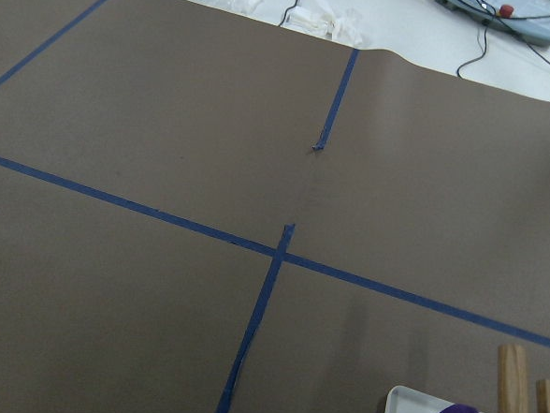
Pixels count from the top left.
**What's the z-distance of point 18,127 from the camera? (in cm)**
Maybe 51 cm.

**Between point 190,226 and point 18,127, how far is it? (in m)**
Roughly 0.25 m in a straight line.

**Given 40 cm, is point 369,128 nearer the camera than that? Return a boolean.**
false

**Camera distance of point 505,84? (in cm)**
It's about 76 cm away.

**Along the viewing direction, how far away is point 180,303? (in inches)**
Around 16 in.

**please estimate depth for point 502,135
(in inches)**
About 21 in from the camera.

